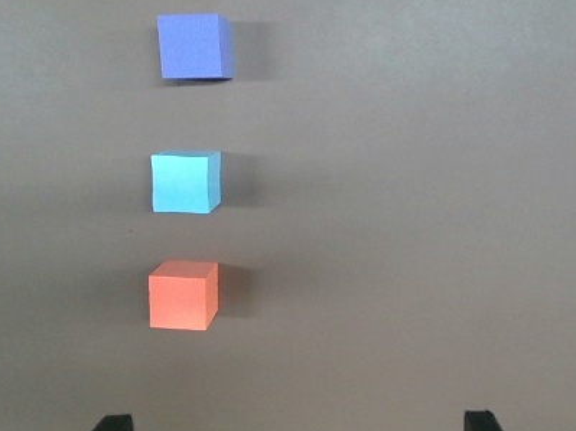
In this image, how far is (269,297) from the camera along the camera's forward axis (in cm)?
66.7

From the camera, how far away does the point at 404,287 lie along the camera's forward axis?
0.647 m

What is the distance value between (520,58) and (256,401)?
1.665ft

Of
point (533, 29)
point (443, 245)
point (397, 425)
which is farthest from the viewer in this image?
point (397, 425)

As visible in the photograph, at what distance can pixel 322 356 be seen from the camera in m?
0.677

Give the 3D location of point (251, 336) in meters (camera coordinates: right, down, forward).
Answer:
(-0.042, 0.146, 0.681)

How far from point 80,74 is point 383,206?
365 millimetres

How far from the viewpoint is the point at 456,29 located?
577 mm

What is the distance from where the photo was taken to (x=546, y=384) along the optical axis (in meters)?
0.655

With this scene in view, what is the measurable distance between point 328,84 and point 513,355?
388mm

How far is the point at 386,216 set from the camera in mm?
631

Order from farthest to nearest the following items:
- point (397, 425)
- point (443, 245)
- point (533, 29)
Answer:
point (397, 425) > point (443, 245) > point (533, 29)

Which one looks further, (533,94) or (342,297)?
(342,297)

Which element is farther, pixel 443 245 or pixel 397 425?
pixel 397 425

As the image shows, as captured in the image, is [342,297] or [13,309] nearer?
[342,297]

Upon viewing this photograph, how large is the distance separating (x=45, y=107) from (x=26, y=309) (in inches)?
9.69

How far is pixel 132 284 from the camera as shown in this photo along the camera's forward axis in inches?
26.84

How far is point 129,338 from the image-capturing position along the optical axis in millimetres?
698

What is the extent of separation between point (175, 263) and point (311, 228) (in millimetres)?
163

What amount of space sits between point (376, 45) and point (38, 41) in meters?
0.365

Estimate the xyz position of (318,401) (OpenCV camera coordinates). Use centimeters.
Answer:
(3.9, 23.1, 69.1)

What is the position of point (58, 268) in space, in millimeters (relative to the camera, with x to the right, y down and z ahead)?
(-271, 63, 687)

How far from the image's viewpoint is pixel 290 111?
2.021ft
